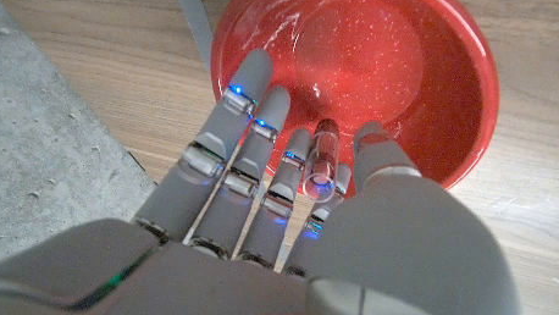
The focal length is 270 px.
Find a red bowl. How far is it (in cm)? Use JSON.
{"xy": [374, 42], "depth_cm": 16.9}
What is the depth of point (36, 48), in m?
0.289
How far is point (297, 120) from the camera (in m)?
0.225
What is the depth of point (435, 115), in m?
0.178
